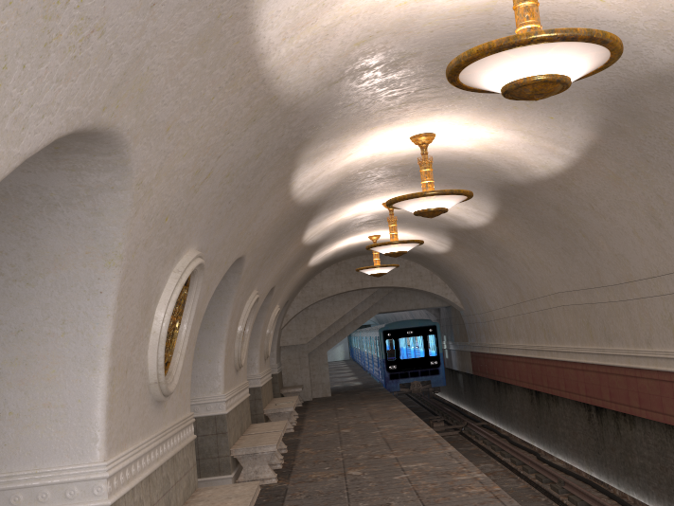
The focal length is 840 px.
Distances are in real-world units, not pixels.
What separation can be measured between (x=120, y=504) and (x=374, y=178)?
7152mm

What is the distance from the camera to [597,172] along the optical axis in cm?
926

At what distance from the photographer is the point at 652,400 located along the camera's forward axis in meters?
10.8

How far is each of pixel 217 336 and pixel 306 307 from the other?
12.8m

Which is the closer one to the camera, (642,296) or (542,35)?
(542,35)

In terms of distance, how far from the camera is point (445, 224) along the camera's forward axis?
642 inches

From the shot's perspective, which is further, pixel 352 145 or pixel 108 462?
pixel 352 145

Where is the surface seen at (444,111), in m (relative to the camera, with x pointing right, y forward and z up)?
(1.11, 8.60, 1.46)

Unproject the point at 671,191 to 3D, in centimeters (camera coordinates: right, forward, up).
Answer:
(338, 829, 62)

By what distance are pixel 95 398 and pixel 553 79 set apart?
10.7 ft

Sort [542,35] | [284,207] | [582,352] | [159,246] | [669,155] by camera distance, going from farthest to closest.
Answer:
[582,352] → [284,207] → [669,155] → [159,246] → [542,35]

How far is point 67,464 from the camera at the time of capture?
203 inches

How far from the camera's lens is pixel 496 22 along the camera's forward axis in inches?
242

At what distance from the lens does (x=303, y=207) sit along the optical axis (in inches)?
440

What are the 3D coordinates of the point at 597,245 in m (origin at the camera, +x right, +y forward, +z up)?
(3.53, 11.18, 0.10)

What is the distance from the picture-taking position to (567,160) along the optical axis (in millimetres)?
9465

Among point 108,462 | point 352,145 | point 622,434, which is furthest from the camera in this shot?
point 622,434

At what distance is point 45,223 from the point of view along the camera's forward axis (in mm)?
4682

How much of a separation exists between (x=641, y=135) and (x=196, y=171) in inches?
173

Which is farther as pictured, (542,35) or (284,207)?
(284,207)

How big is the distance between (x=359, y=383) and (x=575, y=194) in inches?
848

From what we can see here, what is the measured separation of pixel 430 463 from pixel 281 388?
508 inches

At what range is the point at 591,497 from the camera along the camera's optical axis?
11.9 m
